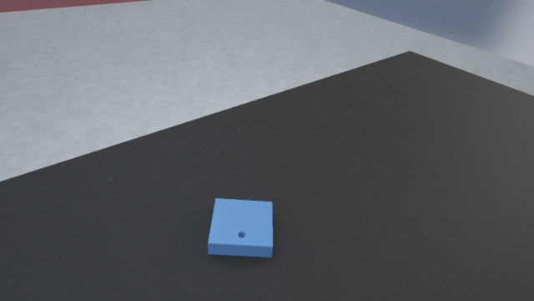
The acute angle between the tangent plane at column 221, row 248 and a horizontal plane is 89 deg.
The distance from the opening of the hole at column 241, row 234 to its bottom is 4 millimeters.
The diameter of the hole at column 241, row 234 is 7 millimeters.
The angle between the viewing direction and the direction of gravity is 53 deg.
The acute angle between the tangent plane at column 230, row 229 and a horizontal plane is 0 deg.
